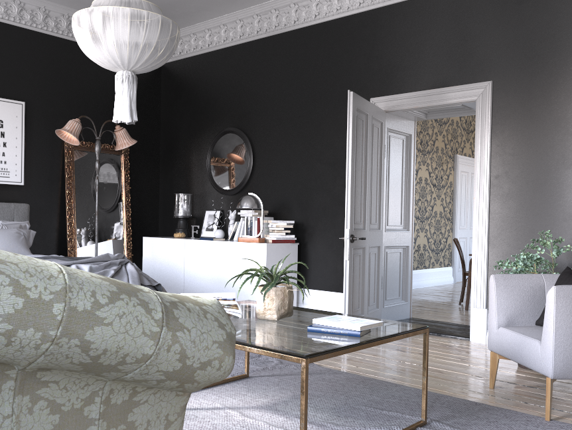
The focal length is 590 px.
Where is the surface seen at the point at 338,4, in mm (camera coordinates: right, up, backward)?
(604, 2423, -6869)

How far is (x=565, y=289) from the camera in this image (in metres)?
3.36

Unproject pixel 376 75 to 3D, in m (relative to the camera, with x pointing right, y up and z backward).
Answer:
(1.01, 1.54, -6.56)

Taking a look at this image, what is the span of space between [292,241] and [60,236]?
10.7ft

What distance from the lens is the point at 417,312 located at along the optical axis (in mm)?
7600

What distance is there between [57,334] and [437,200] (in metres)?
10.5

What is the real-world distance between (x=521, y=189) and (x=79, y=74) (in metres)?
5.95

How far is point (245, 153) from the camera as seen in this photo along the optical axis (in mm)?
7862

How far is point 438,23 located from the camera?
607 centimetres

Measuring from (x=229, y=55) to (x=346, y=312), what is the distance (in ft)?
14.1

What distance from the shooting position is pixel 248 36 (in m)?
7.87

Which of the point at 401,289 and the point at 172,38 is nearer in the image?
the point at 172,38

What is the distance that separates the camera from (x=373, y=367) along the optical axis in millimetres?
4592

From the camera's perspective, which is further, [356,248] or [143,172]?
[143,172]

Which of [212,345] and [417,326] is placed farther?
[417,326]

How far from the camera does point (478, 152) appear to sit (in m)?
5.74

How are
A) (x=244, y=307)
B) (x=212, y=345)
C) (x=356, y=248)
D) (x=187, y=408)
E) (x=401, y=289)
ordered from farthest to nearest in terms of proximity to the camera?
1. (x=401, y=289)
2. (x=356, y=248)
3. (x=244, y=307)
4. (x=187, y=408)
5. (x=212, y=345)

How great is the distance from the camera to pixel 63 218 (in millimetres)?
7994

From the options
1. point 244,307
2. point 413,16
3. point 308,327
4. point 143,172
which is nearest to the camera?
point 308,327

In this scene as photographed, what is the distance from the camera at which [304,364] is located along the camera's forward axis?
8.12 ft

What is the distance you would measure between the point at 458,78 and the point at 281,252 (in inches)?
107

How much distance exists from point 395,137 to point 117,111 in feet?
11.1

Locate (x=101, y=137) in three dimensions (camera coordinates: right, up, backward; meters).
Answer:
(-2.61, 1.10, -8.42)
